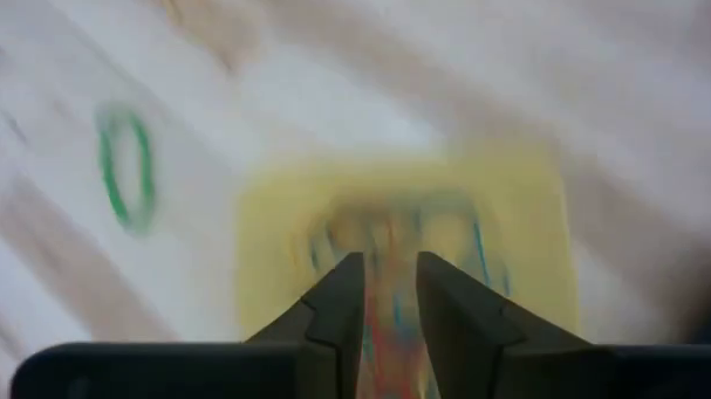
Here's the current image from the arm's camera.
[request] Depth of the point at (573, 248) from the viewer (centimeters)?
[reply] About 19.8 cm.
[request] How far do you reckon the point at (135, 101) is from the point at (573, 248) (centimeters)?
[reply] Around 27.6 cm.
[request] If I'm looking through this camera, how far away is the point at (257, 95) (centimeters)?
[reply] 23.4 cm, roughly.
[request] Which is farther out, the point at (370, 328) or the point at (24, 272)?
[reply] The point at (24, 272) sits farther back.
